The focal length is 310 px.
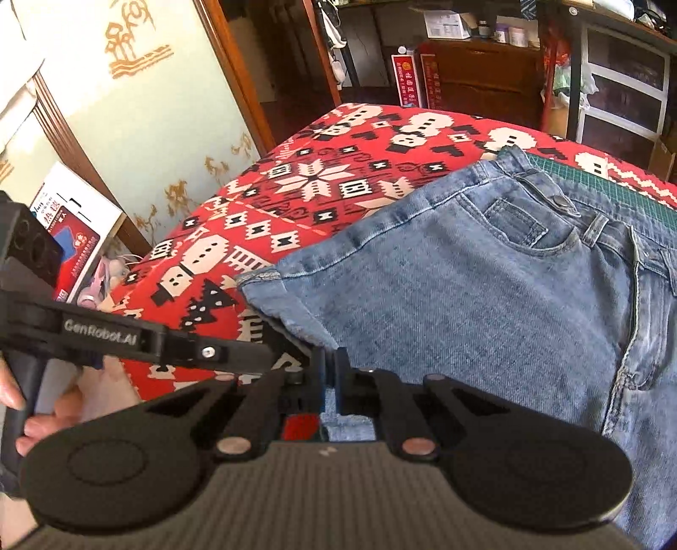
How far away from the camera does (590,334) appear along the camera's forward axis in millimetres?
154

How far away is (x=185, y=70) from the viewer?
3.159ft

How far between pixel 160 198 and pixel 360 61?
1.547 meters

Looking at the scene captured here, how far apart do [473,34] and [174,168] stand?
1.465m

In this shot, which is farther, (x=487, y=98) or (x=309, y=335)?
(x=487, y=98)

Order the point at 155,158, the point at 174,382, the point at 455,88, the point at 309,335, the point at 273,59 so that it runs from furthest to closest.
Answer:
1. the point at 273,59
2. the point at 455,88
3. the point at 155,158
4. the point at 174,382
5. the point at 309,335

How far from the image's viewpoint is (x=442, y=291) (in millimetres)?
214

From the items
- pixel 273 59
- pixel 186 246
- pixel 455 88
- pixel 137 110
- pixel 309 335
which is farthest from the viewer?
pixel 273 59

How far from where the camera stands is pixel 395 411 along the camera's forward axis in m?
0.067

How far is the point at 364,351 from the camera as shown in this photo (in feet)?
0.678

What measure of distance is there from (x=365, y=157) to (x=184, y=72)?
1.079 meters

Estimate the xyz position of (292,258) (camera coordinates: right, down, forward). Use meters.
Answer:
(-0.030, -0.017, 0.275)

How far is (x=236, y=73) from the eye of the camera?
1.097m

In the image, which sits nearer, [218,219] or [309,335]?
[309,335]

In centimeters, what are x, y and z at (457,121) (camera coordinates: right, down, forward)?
(20.1, -24.0, 40.9)

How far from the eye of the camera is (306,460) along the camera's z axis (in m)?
0.050

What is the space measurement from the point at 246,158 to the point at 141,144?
515mm

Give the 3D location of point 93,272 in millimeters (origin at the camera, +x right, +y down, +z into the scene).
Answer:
(-771, -19, 833)

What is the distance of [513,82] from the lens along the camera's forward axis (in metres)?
0.957

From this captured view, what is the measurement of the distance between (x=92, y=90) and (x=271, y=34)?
1644mm

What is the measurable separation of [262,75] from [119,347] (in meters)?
2.778

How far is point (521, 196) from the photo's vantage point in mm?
250

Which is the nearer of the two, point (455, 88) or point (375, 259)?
point (375, 259)
